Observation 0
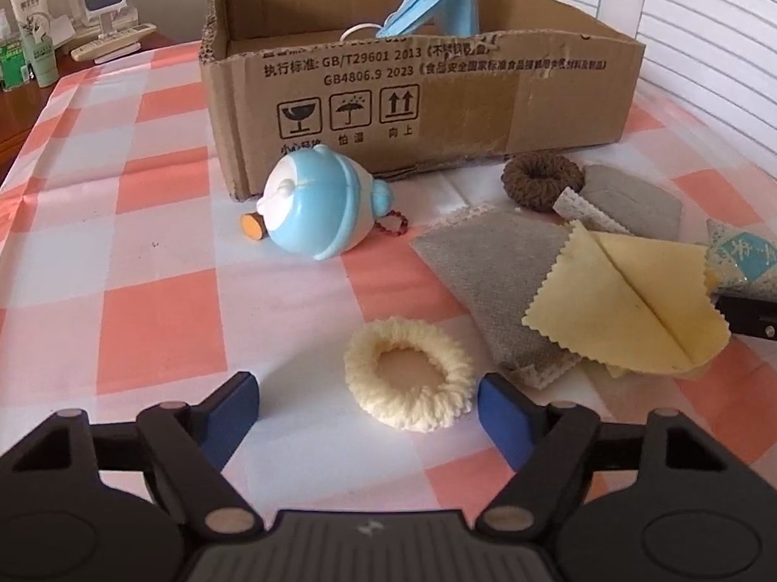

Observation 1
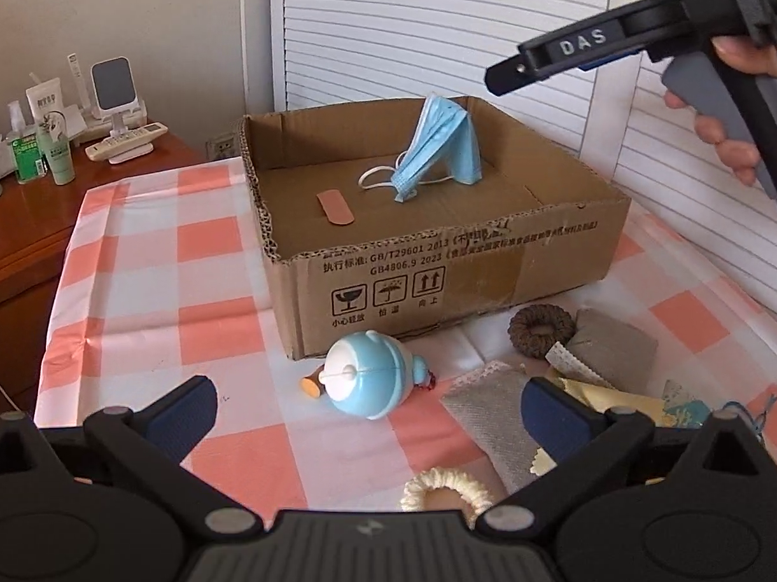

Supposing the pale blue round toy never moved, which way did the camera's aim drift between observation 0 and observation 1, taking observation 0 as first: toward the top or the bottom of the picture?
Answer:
The top.
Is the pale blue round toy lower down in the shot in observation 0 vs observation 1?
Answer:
No.
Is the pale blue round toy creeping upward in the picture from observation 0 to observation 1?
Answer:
No.
